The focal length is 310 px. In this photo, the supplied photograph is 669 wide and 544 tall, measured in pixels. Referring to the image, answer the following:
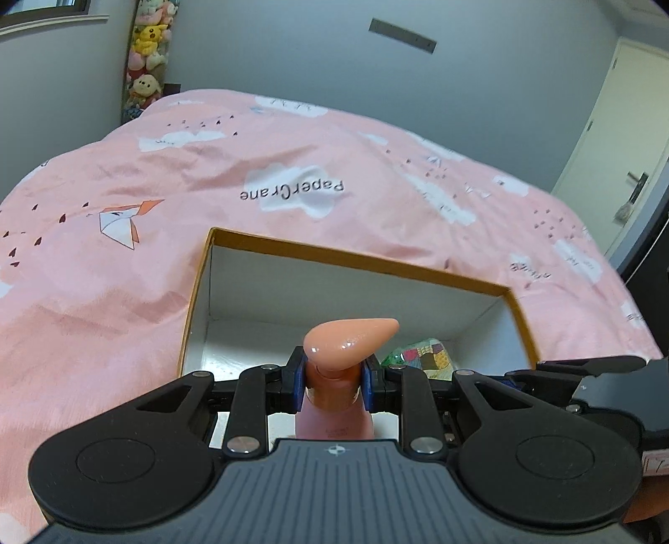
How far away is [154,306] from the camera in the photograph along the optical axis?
24.3 cm

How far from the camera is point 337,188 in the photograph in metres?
0.49

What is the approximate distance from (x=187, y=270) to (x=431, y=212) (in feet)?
1.45

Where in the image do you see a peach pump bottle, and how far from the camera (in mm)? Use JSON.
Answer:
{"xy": [349, 341], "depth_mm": 118}

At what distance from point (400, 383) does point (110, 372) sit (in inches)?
7.62

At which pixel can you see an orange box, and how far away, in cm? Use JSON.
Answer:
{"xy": [356, 262], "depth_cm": 25.0}

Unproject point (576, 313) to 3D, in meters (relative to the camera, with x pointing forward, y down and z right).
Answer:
(0.328, 0.045, 0.326)

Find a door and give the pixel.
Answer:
(619, 138)

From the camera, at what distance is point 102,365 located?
6.71 inches

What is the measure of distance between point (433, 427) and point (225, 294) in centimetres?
23.1

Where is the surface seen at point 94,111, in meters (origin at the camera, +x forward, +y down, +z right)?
(1.119, -0.912, -1.299)

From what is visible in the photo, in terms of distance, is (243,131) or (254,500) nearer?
(254,500)

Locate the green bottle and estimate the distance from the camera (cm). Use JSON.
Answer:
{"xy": [422, 356], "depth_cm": 20.3}

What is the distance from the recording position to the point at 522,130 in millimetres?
1777

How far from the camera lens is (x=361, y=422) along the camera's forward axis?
13.3 centimetres

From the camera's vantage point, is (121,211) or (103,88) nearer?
(121,211)

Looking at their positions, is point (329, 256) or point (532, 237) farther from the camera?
point (532, 237)

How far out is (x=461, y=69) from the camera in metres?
1.53

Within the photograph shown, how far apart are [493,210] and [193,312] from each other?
2.768 feet

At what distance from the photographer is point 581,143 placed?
173.1 centimetres

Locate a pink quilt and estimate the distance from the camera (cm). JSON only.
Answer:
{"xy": [126, 234], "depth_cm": 27.3}

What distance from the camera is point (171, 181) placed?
1.444 ft
